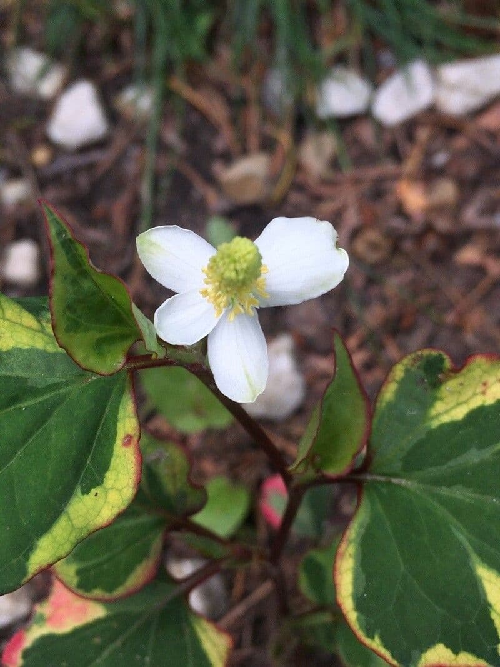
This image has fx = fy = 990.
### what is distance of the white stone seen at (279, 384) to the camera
roughly 26.8 centimeters

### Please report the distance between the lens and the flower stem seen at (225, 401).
roughly 15.2 centimeters

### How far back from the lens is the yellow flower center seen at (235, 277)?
roughly 14.8 centimeters

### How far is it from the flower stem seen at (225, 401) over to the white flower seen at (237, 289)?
roughly 1.7 centimeters

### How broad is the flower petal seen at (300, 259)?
roughly 1.4 centimeters

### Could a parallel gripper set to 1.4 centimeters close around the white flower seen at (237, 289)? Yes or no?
no

